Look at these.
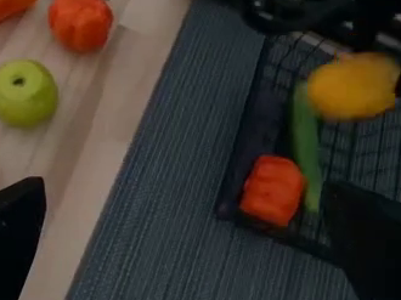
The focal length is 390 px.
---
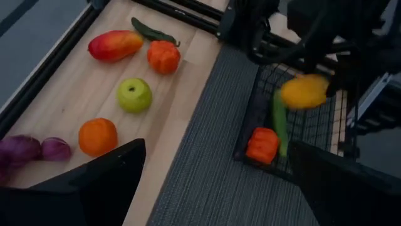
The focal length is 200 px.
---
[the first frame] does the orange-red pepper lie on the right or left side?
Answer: right
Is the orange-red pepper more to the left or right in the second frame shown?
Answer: right
